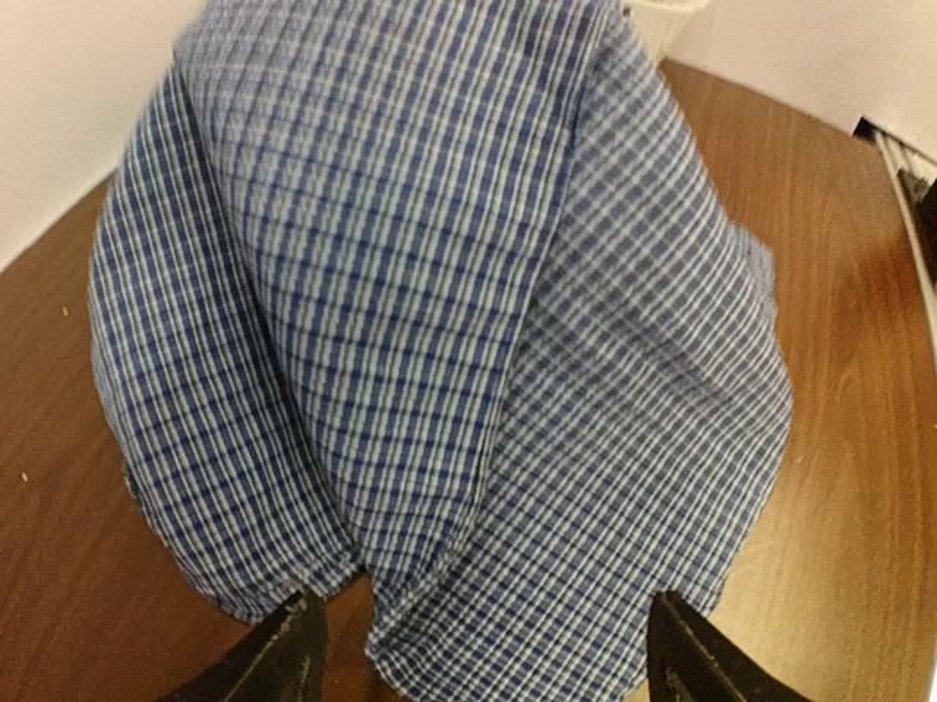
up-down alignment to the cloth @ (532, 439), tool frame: 23 millimetres down
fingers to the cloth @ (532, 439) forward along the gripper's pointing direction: 107 millimetres
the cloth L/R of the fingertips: Right
